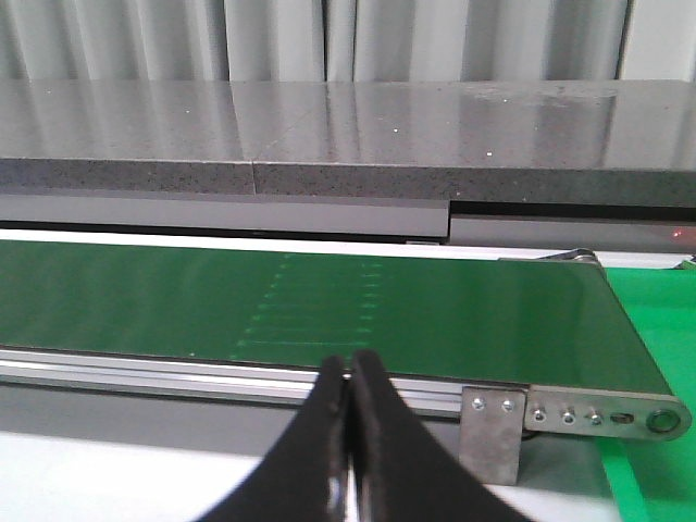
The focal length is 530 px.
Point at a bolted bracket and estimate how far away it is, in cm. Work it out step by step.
Position in the image: (489, 418)
Edges: (459, 432), (521, 439)
Apparent size = √((521 − 459)² + (439 − 432)²) = 62 px
Physical size ≈ 3.4 cm
Depth = focal length × physical size ÷ apparent size = 530 × 3.4 ÷ 62 = 29.1 cm
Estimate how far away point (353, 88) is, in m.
1.078
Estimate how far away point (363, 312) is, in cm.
36.4
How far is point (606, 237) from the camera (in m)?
0.592
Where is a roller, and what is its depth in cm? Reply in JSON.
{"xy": [660, 420], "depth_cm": 28.3}
